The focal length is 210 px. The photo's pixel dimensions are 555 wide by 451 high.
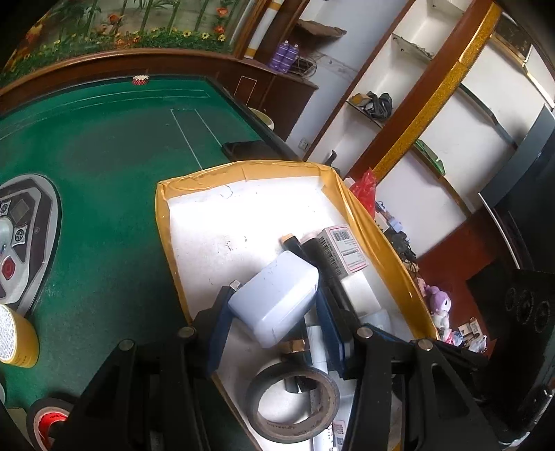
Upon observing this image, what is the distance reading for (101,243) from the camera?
11.9 cm

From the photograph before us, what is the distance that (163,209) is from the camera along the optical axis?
4.81 inches

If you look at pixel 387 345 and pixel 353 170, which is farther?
pixel 353 170

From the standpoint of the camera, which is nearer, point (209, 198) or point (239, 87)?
point (209, 198)

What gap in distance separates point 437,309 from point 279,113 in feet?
4.72

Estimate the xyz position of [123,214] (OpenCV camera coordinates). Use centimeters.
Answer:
(-12.3, -1.4, 14.0)

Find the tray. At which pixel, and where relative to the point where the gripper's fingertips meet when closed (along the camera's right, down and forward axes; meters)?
(163, 222), offset (-0.069, -0.041, -0.012)

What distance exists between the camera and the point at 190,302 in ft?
0.40

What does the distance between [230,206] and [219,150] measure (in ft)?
0.37

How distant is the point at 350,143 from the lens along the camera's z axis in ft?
3.51

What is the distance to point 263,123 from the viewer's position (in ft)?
1.05

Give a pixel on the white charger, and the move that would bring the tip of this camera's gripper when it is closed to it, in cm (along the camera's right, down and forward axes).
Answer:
(274,298), offset (0.0, -0.1, -2.7)

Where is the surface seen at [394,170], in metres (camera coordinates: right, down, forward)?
(0.605, -0.318, 0.932)

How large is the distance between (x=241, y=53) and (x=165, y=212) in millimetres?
1203

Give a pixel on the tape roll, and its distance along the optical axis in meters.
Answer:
(293, 402), 0.106 meters

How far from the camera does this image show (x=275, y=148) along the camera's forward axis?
0.924ft

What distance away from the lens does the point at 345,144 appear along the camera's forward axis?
1.09 m

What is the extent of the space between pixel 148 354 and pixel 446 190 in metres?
1.15

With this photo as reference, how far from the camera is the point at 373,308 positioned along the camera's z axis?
0.546 feet

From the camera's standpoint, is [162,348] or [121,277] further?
[121,277]
